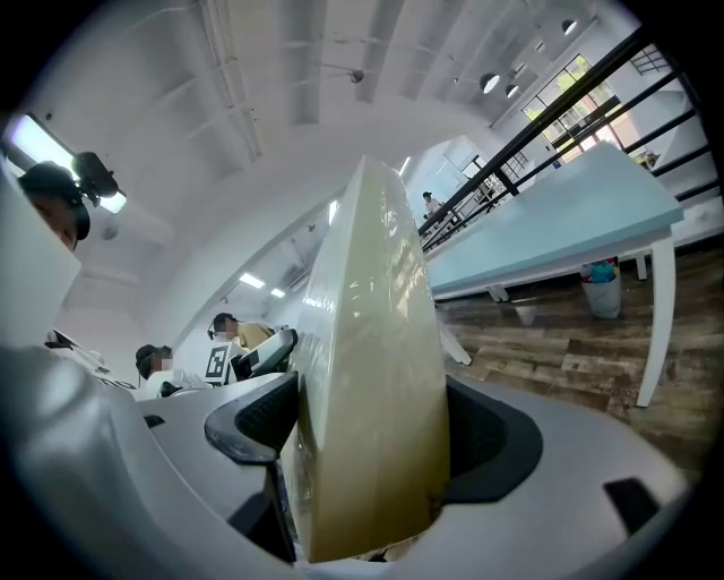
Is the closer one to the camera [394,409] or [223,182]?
[394,409]

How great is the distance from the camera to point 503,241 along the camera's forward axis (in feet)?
1.710

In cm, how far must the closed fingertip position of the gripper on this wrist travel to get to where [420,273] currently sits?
8.0

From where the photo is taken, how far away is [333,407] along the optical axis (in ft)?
0.215

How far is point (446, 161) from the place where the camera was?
14.479 ft

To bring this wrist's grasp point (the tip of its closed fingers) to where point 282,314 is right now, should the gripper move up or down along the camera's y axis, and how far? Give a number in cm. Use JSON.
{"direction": "down", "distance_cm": 77.8}

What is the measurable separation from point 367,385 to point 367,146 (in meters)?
3.229

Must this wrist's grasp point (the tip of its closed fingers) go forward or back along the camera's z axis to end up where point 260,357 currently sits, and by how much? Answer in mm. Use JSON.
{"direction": "forward", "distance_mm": 93}

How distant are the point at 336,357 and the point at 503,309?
5.505 feet

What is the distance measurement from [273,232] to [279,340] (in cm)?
215.2

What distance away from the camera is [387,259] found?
108 mm

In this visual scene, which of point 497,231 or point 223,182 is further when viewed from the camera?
point 223,182

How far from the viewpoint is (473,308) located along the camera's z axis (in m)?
1.633

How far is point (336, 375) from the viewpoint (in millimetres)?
72

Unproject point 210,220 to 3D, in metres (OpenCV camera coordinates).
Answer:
(-1.997, -0.945, 1.696)

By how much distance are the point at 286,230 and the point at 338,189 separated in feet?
2.969

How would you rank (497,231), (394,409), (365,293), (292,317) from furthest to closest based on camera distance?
(292,317) → (497,231) → (365,293) → (394,409)

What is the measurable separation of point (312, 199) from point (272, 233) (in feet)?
2.278

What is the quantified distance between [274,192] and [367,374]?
257.3 centimetres

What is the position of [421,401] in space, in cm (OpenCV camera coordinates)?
(3.0, 5.7, 7.7)

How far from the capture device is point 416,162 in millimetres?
4838

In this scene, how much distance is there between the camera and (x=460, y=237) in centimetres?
114.6

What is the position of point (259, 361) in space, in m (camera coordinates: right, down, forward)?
(-0.138, 0.093, 0.198)

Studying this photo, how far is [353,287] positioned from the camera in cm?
9.6

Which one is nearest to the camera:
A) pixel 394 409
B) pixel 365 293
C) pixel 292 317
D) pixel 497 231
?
pixel 394 409

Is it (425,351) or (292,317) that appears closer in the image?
(425,351)

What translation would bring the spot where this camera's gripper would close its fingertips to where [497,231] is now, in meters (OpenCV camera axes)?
(0.630, -0.336, 0.546)
